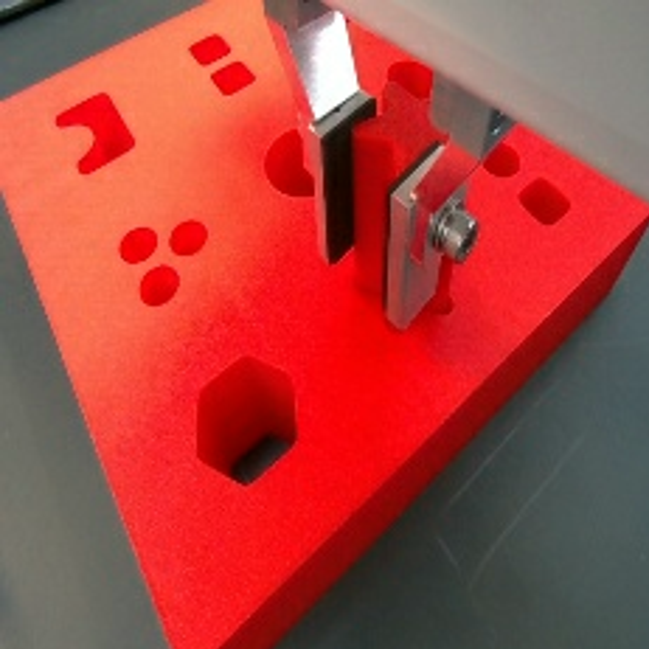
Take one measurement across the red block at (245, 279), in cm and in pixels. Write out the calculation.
Physical size ≈ 24.1 cm
Edge pixels: (41, 86), (443, 466)
Size in pixels = √((443 - 41)² + (466 - 86)²) = 553 px
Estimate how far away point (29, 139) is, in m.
0.204
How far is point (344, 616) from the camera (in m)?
0.169
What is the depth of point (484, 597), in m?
0.172
